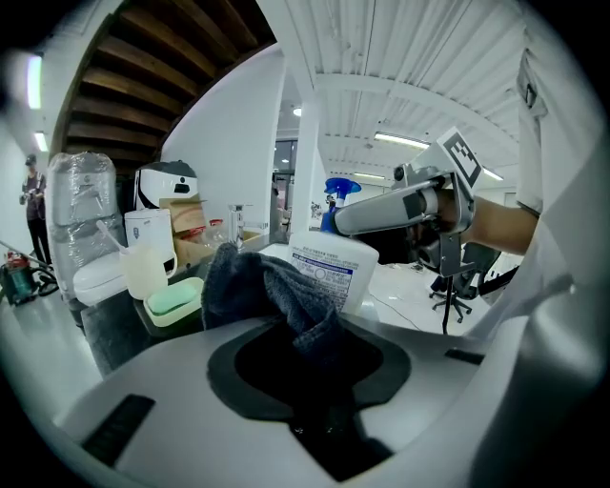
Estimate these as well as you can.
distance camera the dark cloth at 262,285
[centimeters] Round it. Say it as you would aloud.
Ten centimetres.

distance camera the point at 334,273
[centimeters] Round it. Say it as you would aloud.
Eleven centimetres.

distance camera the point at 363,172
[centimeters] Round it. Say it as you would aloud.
Four hundred ninety-six centimetres.

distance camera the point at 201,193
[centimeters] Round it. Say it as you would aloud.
One hundred twenty-three centimetres.

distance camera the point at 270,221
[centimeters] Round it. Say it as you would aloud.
One hundred seventy-six centimetres.

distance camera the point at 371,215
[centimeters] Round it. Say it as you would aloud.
Eleven centimetres.

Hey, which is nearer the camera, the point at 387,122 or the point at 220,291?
The point at 220,291.

